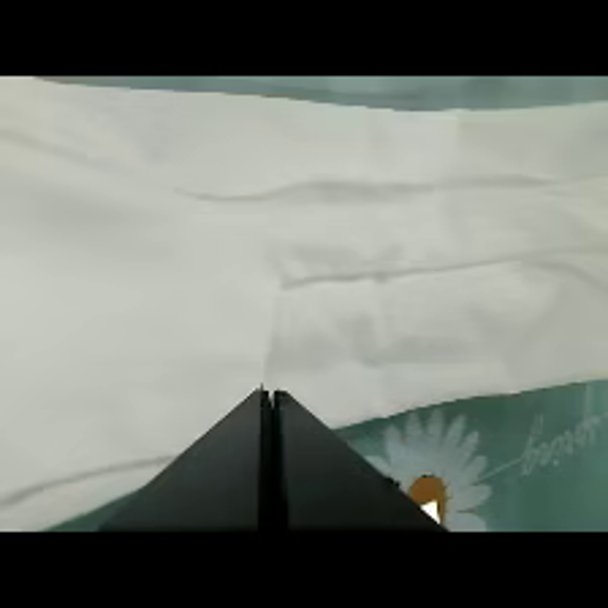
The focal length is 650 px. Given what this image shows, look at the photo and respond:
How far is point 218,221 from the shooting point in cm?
32.7

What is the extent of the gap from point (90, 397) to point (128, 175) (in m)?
0.103

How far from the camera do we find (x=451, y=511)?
16.52 inches

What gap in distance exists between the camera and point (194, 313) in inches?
12.56

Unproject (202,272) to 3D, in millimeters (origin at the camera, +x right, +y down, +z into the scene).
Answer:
(-40, -21, 322)

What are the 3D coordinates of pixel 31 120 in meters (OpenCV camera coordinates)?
(-0.107, -0.082, 0.276)

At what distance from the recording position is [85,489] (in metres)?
0.287

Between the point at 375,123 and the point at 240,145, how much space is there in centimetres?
9.5

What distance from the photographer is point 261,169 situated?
34.1 cm

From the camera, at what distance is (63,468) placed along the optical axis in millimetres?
282

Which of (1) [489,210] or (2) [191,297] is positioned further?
(1) [489,210]

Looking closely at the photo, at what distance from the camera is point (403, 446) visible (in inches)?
15.60

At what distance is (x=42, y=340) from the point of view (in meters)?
0.278

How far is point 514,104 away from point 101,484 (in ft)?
1.203

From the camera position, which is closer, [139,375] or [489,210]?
[139,375]

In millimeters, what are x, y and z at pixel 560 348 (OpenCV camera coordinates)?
(207, 26, 487)

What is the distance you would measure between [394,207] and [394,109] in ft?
0.191

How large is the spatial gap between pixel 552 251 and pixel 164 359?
0.312 meters

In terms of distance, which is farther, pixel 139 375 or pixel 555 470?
pixel 555 470

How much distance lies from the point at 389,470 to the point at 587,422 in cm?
20.2

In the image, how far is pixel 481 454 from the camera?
1.426 feet
